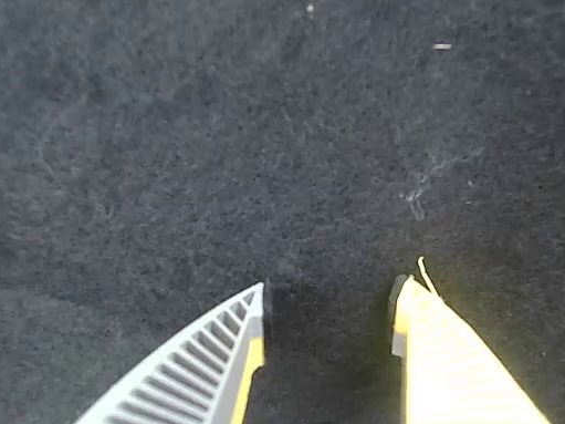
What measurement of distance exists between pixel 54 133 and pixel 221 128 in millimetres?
42

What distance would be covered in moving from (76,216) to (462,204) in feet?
0.329

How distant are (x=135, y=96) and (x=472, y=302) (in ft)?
0.334

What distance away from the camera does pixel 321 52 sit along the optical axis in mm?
118

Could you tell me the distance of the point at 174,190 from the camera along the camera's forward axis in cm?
13.1

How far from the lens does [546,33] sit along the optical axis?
111 mm

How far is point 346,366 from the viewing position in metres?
0.142

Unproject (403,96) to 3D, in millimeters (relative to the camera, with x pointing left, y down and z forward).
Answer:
(-28, -27, 117)

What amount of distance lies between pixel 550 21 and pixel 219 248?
0.314 ft

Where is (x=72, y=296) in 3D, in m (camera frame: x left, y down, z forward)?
(0.058, 0.023, 0.141)

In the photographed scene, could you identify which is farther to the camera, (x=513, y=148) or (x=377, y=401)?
(x=377, y=401)

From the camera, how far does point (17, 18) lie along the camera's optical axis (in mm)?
121

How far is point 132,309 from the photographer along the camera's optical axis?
5.55 inches

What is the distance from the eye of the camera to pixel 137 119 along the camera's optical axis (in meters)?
0.126

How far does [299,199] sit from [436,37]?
0.164 ft

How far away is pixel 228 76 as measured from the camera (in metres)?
0.121

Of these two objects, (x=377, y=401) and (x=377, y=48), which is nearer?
(x=377, y=48)

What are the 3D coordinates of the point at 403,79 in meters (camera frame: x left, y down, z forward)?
(-0.028, -0.031, 0.116)

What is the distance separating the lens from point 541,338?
0.134 metres

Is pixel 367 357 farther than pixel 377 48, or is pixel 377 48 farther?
pixel 367 357

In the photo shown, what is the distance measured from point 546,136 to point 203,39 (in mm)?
84
